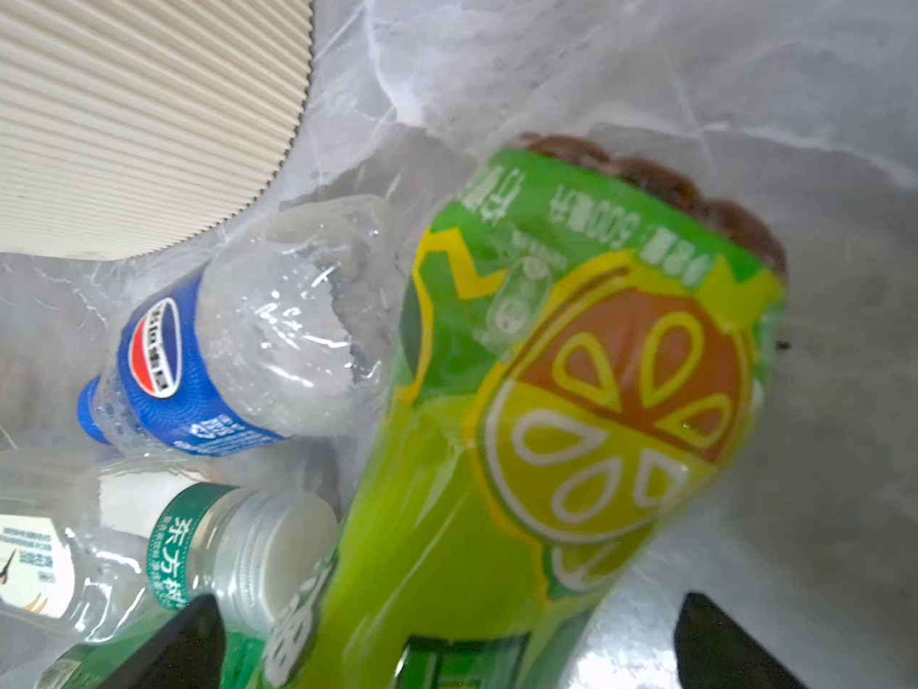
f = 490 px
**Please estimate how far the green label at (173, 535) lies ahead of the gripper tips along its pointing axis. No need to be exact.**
5 centimetres

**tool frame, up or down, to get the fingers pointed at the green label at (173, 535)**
down

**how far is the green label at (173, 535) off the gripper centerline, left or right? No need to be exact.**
8 centimetres left

